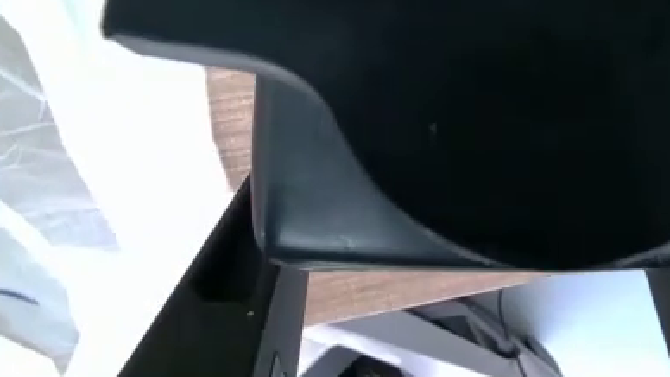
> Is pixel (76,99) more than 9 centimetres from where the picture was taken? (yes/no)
Yes.
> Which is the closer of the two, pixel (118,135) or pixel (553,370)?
Pixel (118,135).
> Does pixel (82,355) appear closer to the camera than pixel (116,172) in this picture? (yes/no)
No.
